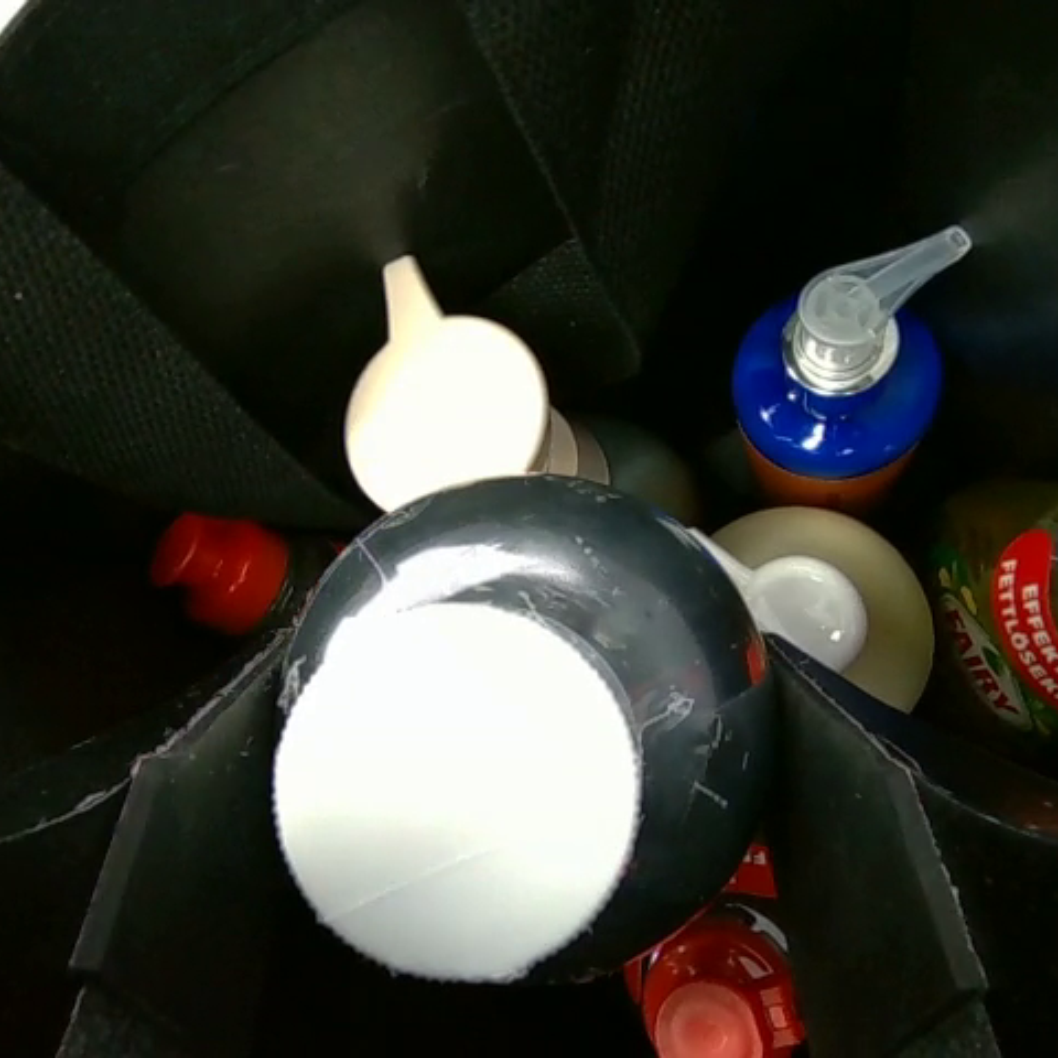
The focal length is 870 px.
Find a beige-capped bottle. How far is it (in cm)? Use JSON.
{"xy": [847, 609], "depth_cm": 19.6}
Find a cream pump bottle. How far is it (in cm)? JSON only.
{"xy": [446, 406], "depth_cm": 18.0}
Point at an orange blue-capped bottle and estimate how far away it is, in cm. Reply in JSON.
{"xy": [836, 395], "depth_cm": 21.7}
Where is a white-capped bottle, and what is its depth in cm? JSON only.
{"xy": [459, 783], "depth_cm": 8.2}
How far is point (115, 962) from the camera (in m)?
0.078
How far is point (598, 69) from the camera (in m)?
0.135
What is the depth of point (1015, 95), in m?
0.149
